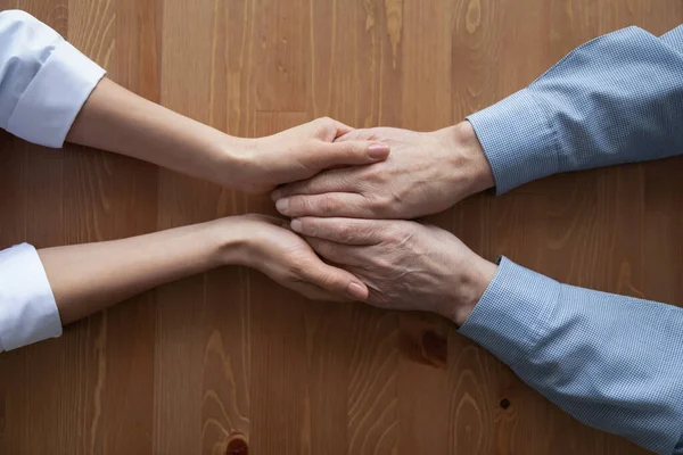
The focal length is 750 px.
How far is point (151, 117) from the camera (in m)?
0.764
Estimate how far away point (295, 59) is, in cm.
81.3
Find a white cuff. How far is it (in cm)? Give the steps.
Pixel: (55, 97)
Edge pixels: (26, 139), (83, 55)
Size in pixels = √((83 - 26)² + (139 - 55)²) = 102 px
True size ≈ 10.2 cm
Depth = focal length × true size / size in pixels = 750 × 10.2 / 102 = 75.0 cm
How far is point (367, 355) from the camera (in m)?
0.815
